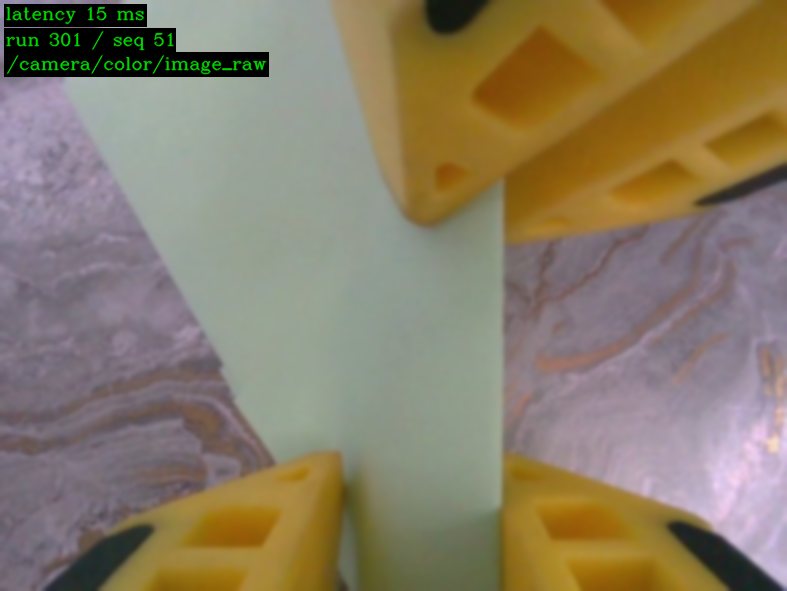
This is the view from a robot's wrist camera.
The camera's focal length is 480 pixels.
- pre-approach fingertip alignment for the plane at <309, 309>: 0.020 m left, then 0.026 m up
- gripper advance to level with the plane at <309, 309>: 0.019 m
